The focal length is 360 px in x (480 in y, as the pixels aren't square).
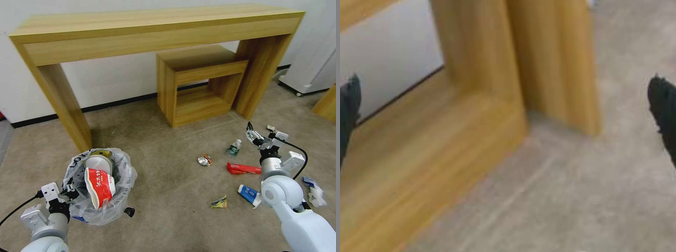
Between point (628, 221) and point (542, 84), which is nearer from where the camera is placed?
point (628, 221)

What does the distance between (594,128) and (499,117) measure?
0.23m

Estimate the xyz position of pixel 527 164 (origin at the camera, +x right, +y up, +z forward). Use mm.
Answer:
(44, -65, 869)

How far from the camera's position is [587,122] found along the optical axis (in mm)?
868

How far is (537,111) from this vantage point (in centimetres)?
101.0

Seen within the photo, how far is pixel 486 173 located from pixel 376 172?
0.27 meters

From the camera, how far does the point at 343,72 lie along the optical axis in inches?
42.38

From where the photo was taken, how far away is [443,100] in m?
1.02

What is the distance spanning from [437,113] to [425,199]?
0.23 meters

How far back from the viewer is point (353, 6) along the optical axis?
60.7cm

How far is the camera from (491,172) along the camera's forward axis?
0.89 metres

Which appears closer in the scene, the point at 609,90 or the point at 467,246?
the point at 467,246

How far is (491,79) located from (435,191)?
275 mm

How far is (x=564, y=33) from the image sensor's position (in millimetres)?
806

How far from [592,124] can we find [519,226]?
0.27 meters

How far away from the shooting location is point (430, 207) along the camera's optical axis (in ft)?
2.64

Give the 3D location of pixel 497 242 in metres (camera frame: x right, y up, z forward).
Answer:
(-0.024, -0.171, 0.727)

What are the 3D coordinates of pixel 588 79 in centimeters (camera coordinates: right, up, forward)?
(17.8, 8.1, 81.9)

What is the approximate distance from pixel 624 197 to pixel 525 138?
0.29 metres

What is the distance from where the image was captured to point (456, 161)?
2.710 ft
